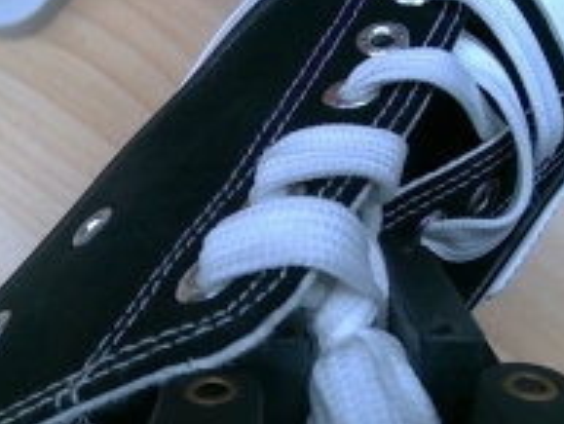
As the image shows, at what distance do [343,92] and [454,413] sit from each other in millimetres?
53

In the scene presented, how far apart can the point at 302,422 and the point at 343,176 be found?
0.116 feet

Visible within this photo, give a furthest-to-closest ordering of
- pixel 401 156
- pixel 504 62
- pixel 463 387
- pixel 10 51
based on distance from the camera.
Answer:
pixel 10 51, pixel 504 62, pixel 401 156, pixel 463 387

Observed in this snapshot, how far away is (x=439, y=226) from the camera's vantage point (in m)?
0.112

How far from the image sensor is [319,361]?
80 mm

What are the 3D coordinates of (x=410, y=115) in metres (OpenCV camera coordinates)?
(0.020, -0.015, 0.101)

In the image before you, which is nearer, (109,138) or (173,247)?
(173,247)

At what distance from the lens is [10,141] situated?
230mm

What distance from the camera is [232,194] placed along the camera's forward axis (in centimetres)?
9.6

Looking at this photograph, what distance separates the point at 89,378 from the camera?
8.2 cm

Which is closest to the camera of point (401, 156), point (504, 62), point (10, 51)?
point (401, 156)

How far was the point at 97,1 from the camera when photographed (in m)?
0.234

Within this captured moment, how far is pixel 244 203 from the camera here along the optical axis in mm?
94

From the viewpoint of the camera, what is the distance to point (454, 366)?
76 mm

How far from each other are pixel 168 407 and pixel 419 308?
0.035 m

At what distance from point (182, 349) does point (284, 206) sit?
2.4 centimetres

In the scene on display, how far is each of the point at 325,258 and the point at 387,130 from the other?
25mm

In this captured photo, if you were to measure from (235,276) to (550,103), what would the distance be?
7.2 centimetres

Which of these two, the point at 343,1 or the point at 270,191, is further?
the point at 343,1

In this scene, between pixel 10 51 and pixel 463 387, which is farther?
pixel 10 51

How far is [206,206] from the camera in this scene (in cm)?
9.5

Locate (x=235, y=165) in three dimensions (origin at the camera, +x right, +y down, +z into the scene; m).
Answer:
(-0.007, -0.007, 0.099)

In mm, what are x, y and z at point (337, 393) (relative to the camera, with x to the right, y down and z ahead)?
(7, 21, 74)
